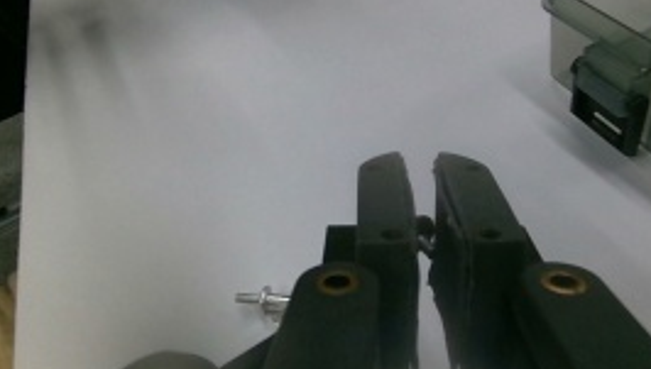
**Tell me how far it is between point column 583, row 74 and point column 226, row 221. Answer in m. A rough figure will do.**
0.13 meters.

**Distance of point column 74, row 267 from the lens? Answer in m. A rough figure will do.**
0.21 meters.

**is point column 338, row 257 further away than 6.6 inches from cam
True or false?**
False.

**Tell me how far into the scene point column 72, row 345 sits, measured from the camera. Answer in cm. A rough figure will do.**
18 centimeters.

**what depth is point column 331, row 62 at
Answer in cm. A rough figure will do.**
24 centimeters.

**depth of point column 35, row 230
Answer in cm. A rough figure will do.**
23 centimeters.

